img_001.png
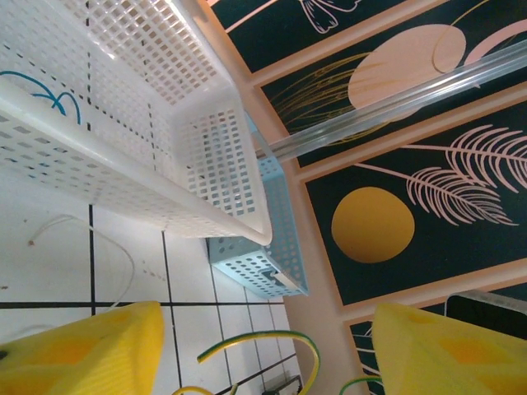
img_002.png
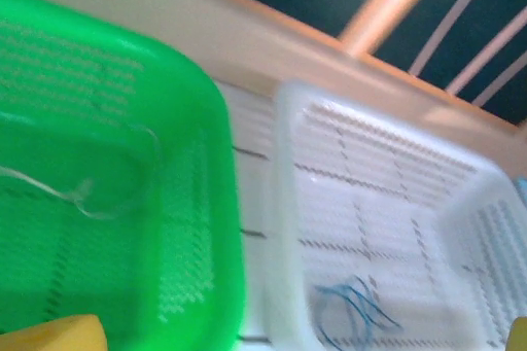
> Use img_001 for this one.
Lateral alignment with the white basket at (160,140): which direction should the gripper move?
left
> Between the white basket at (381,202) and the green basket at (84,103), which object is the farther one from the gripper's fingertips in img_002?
the white basket
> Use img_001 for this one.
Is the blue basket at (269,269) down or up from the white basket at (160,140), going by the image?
down
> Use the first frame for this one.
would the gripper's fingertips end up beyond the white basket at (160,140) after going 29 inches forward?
yes
